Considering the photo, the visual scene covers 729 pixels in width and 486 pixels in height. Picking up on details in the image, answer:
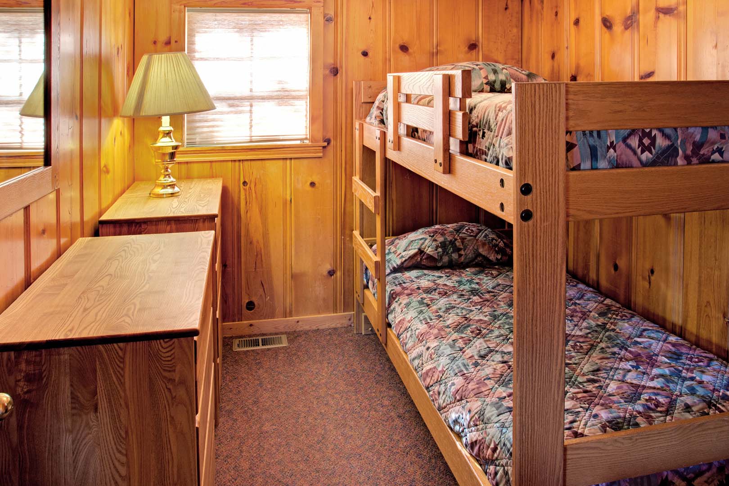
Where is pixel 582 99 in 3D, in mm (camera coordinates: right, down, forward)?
(421, -278, 1234)

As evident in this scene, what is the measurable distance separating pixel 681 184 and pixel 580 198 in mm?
222

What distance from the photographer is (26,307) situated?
4.40ft

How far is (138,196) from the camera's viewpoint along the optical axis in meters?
2.68

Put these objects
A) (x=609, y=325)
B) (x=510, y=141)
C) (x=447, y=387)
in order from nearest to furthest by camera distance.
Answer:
(x=510, y=141)
(x=447, y=387)
(x=609, y=325)

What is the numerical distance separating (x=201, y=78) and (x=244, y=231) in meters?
0.76

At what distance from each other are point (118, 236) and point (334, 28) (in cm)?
160

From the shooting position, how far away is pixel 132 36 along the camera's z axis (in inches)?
116

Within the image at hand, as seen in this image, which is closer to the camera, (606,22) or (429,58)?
(606,22)

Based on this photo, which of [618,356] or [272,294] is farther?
[272,294]

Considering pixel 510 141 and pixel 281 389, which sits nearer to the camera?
pixel 510 141

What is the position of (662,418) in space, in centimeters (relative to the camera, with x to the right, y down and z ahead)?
(69, 41, 147)

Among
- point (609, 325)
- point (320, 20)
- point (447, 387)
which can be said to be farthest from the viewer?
point (320, 20)

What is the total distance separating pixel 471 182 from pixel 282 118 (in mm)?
1756

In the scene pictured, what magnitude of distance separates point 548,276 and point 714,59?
1182mm

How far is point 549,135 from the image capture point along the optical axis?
123 cm

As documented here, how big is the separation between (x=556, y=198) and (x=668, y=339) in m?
1.00

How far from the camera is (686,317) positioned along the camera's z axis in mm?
2148

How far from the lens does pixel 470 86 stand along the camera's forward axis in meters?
1.64

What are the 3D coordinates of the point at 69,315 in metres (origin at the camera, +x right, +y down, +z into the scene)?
(-0.59, 0.15, 1.28)

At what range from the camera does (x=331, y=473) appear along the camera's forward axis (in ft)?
6.75

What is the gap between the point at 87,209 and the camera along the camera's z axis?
6.93ft

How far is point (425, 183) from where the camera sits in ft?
10.8
